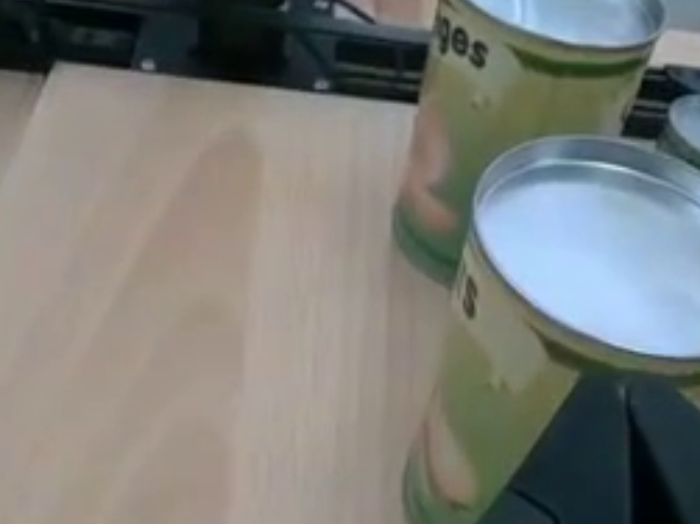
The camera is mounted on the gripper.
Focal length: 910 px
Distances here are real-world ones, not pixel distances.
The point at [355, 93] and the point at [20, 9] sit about 0.21 metres from each other.
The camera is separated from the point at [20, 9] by 0.61 metres.
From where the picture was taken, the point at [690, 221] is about 0.19 metres away.
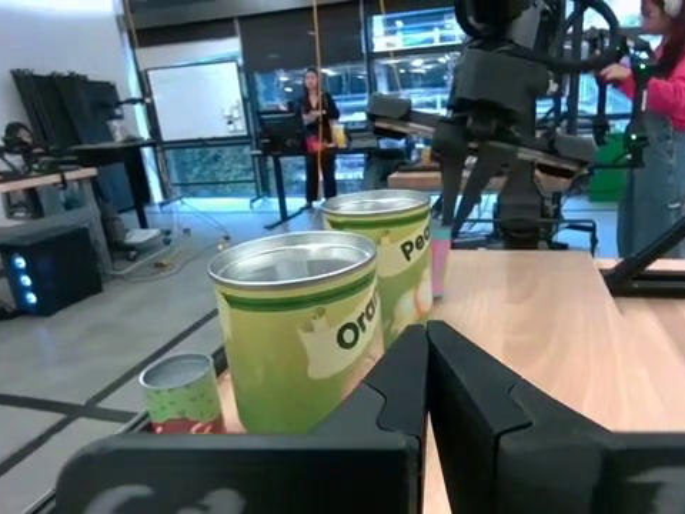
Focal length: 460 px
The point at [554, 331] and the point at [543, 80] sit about 0.17 metres from each other.
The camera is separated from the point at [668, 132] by 1.81 metres.
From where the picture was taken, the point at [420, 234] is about 0.27 metres away.
